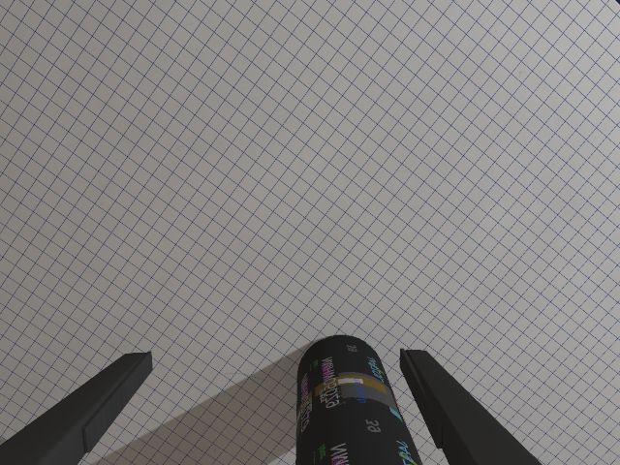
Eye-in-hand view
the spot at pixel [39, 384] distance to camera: 0.258 m
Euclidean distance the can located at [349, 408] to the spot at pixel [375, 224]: 0.107 m
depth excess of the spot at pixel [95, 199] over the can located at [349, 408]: 0.063 m
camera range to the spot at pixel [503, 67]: 0.232 m
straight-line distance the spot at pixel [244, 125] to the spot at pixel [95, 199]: 0.096 m
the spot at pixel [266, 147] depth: 0.237 m
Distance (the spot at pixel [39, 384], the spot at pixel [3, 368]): 0.023 m
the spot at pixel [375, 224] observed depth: 0.246 m
